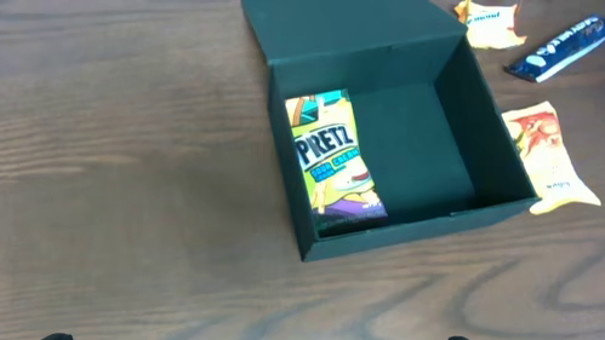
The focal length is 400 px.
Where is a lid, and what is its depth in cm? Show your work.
Location: (304, 28)
Edge pixels: (255, 32), (464, 32)
Size in the image = 464 - 255 = 209 px
Physical size ≈ 20.9 cm
Distance from the camera = focal length × physical size / size in the image = 400 × 20.9 / 209 = 40.0 cm
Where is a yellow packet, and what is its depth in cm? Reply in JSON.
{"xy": [534, 121], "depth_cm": 41.6}
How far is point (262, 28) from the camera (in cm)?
42.2
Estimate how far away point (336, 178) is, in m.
0.384
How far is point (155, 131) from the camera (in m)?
0.442
